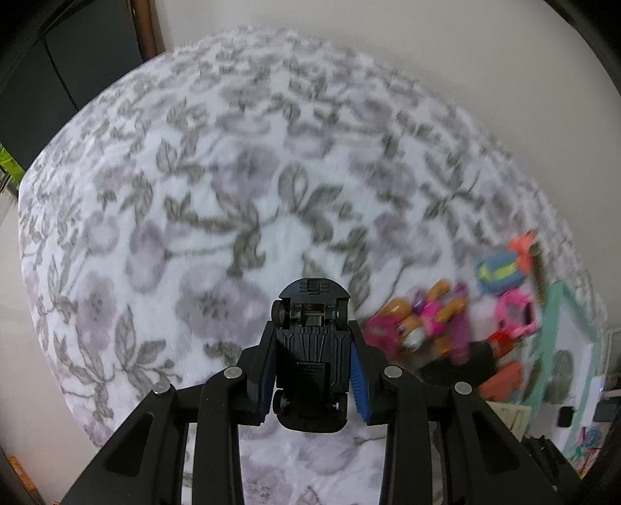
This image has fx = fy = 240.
1. depth from camera for the surface at (177, 140)
~20.9 cm
2. Is the surface at (394, 111) nearer than 50 cm to the camera or not?
yes
3. I wonder if the surface at (252, 80) is further away from the camera than the surface at (158, 368).
yes
4. At what distance from the camera does the surface at (286, 399) appear?
~9.7 cm
5. Distance from the surface at (394, 111) to the surface at (252, 80)?
~20.2 cm
6. Tell me the distance from the viewpoint to the surface at (401, 72).
~31.1 cm
7. Where along the depth axis is the surface at (498, 223), counting from the camera?
~21.9 cm
